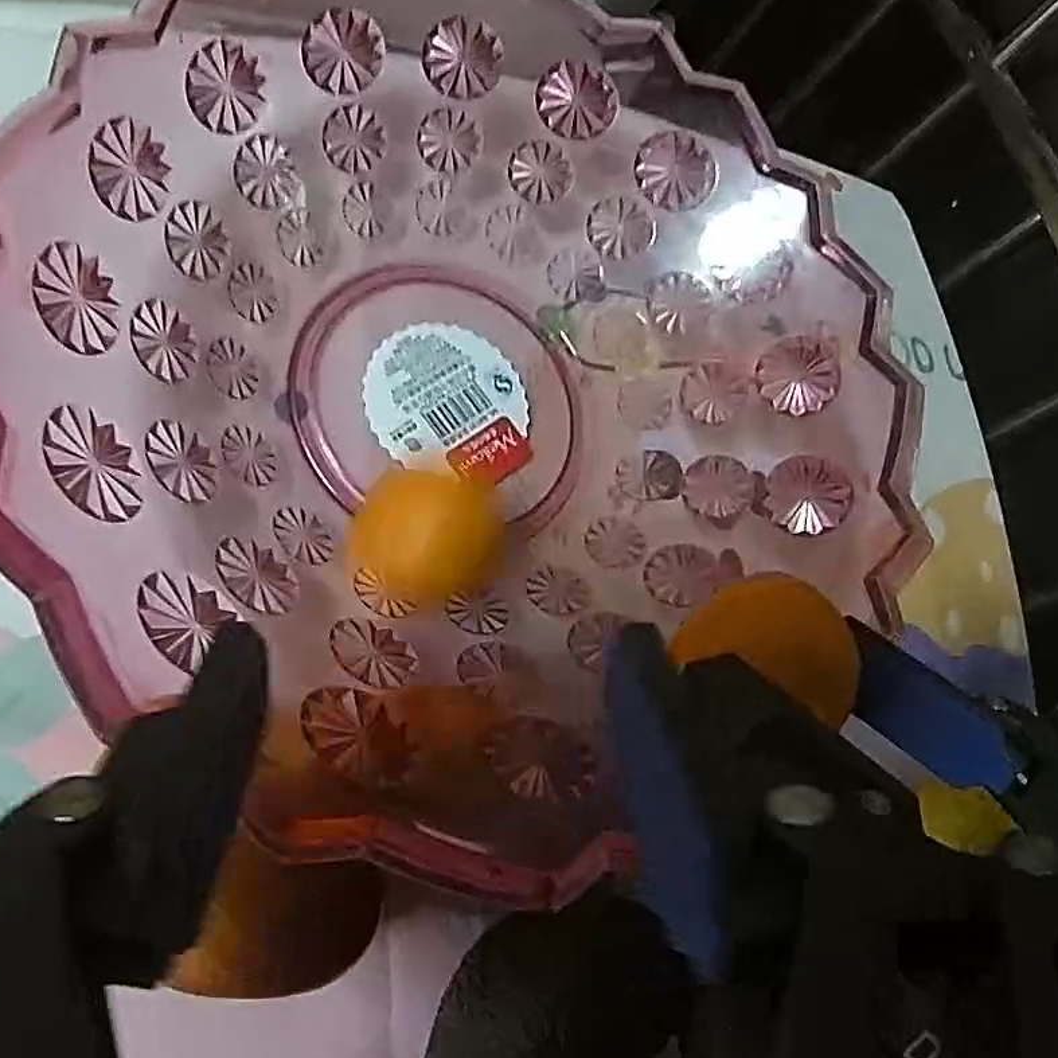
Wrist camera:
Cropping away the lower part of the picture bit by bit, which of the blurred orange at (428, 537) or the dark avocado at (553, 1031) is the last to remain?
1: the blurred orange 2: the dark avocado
1
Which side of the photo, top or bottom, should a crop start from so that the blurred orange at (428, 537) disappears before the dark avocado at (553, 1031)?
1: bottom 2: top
2
